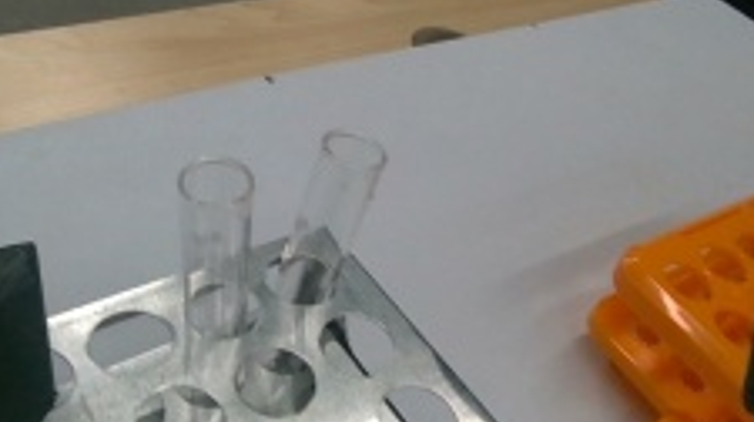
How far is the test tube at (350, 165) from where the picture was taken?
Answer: 16.0 centimeters.
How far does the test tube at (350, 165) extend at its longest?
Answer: 4.4 centimeters.
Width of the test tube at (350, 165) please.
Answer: 1.4 centimeters.
